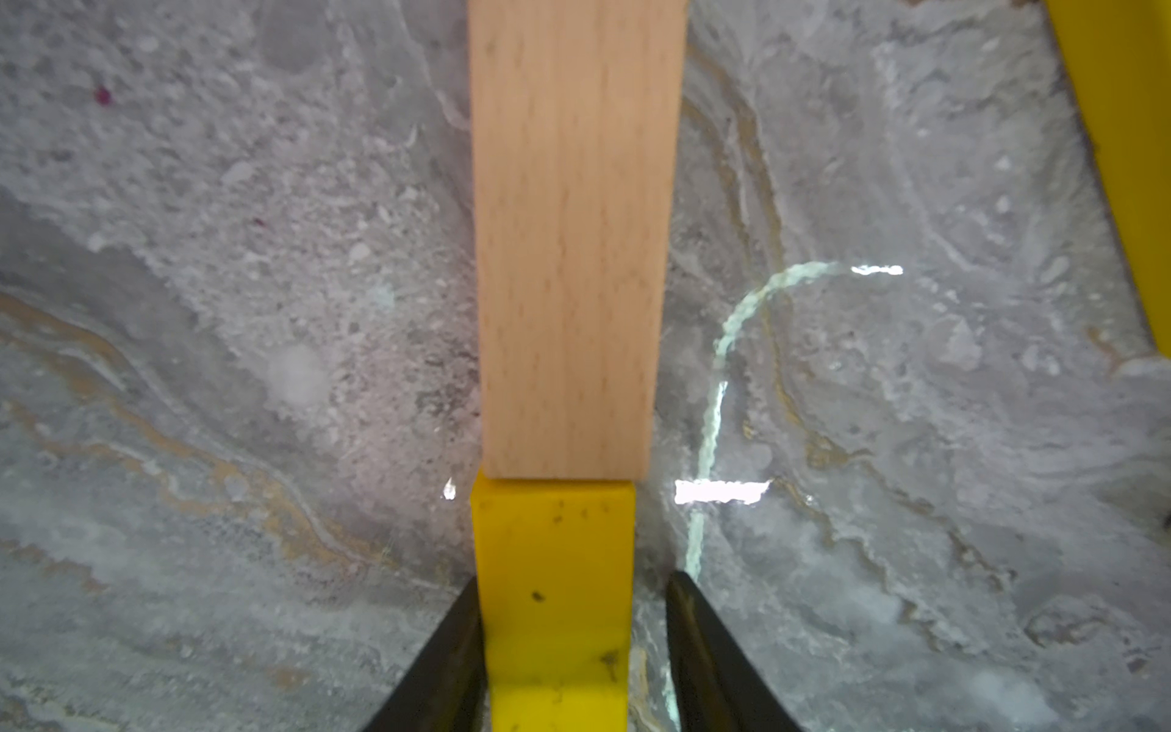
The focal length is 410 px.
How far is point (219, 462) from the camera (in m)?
0.085
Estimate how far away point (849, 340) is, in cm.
8.3
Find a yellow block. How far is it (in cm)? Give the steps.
Position in the image: (555, 529)
Edges: (481, 602), (631, 606)
Size in pixels = √((631 − 481)² + (606 − 602)²) = 150 px
Real size ≈ 2.9 cm
Distance = focal length × real size / size in pixels = 410 × 2.9 / 150 = 7.9 cm
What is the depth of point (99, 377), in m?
0.079
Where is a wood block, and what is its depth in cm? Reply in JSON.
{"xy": [575, 67], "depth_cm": 5.5}
